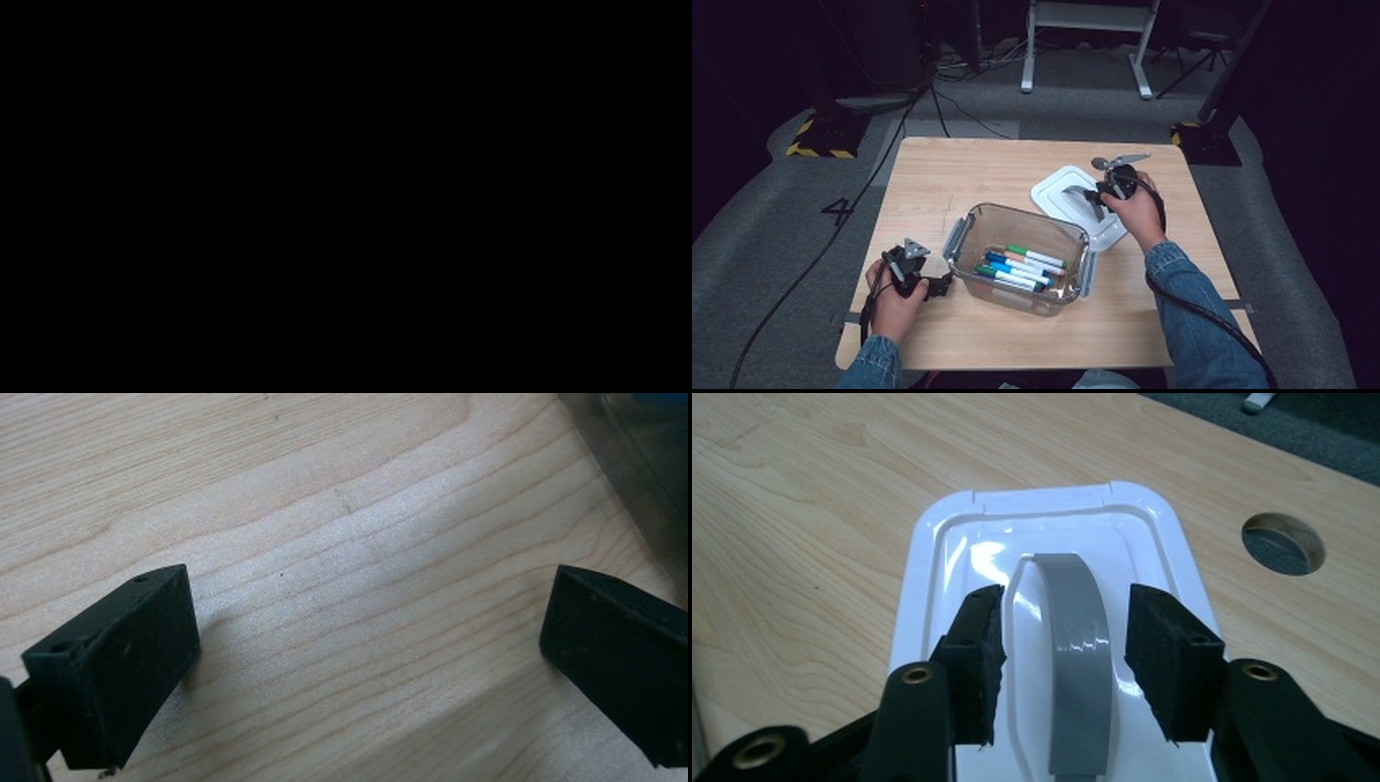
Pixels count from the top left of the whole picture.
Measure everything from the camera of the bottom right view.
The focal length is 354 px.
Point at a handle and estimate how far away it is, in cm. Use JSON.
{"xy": [1060, 575], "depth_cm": 16.5}
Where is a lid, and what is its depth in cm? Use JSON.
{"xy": [938, 547], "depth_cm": 21.6}
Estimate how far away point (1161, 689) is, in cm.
7.9
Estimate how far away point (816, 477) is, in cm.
26.2
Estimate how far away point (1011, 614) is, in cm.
19.3
